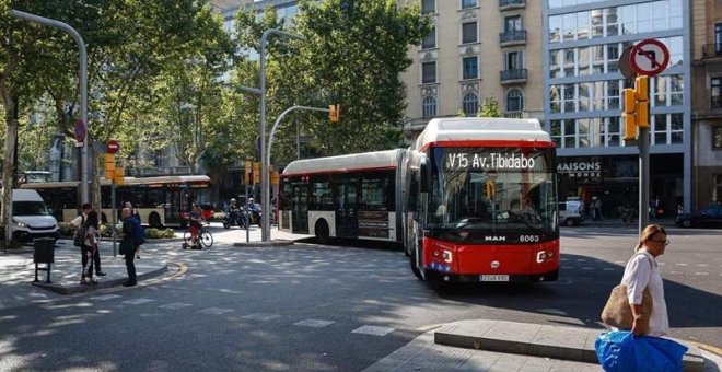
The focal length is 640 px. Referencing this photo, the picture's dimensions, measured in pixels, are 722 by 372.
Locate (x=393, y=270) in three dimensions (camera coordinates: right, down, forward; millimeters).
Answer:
(758, 1991, 14938)

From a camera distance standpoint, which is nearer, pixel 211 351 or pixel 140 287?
pixel 211 351

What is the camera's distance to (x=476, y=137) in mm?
11117

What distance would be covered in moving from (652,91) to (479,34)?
13.3 meters

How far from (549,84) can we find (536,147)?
37.9 metres

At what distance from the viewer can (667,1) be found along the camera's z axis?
42219mm

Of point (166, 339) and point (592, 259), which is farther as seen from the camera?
point (592, 259)

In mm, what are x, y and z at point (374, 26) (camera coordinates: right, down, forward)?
(818, -9517, 38031)

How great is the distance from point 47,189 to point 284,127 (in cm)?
1560

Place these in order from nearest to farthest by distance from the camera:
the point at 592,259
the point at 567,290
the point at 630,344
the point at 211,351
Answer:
1. the point at 630,344
2. the point at 211,351
3. the point at 567,290
4. the point at 592,259

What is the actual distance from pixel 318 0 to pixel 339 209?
110 feet

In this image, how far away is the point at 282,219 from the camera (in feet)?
83.0

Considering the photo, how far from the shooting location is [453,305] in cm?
1027

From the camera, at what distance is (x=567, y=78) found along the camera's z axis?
4584cm

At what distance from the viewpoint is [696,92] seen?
4150 centimetres

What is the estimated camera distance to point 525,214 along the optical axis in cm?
1074

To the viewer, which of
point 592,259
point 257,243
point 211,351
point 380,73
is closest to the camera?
point 211,351

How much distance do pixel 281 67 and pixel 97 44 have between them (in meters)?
21.0

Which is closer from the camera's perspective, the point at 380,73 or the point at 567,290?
the point at 567,290

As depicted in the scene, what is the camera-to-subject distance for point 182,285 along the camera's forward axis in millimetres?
13211

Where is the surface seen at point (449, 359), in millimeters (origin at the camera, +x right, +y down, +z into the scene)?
(933, 1837, 6738)

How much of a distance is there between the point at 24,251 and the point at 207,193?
16222mm

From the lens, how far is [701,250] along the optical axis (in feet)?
62.3
